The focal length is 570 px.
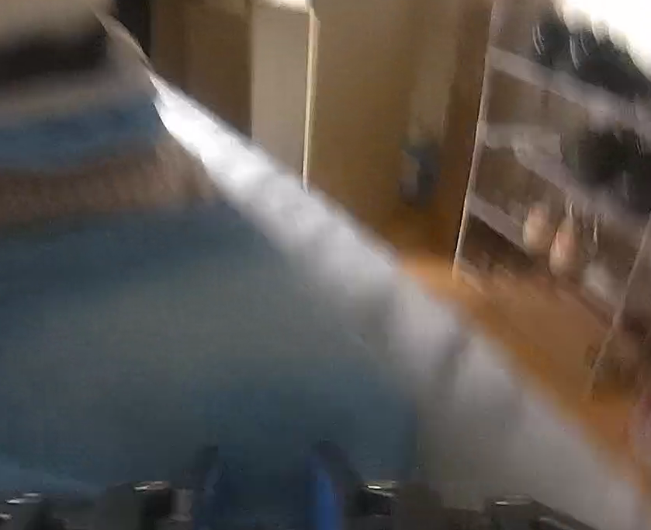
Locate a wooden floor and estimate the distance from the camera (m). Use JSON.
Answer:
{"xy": [512, 329], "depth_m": 1.101}

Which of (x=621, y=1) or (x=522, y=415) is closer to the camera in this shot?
(x=522, y=415)

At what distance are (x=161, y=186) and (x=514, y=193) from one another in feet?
3.024

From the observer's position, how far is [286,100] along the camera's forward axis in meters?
1.258

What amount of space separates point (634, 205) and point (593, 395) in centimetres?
36.5

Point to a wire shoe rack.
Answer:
(590, 158)

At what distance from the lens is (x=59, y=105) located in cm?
27.7

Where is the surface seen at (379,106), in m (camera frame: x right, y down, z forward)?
(0.116, -0.331, 1.174)

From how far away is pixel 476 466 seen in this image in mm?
233

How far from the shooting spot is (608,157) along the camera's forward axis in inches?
35.75

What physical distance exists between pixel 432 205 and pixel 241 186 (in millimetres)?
909

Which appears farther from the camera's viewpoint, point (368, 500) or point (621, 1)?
point (621, 1)

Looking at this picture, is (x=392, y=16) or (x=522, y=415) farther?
(x=392, y=16)

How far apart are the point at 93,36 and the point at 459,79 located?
0.997 m

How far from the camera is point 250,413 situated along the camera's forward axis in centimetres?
18.7

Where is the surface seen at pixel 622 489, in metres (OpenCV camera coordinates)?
(0.143, 0.100, 0.232)

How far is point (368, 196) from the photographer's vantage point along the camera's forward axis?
49.93 inches

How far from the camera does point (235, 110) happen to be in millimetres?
1435

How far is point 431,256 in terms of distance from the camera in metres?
1.270
